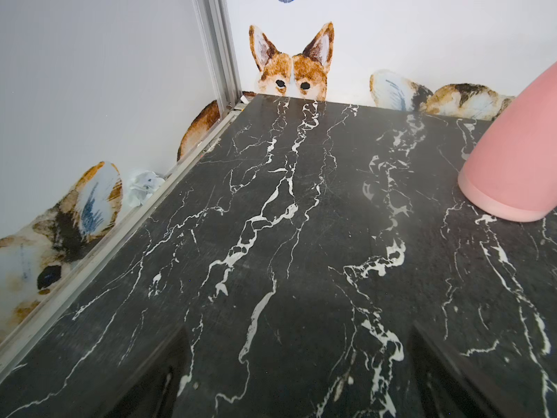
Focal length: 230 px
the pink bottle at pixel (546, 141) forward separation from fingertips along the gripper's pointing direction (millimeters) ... 117
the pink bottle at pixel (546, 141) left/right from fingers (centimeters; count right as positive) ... 18.9
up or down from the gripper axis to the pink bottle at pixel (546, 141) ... up
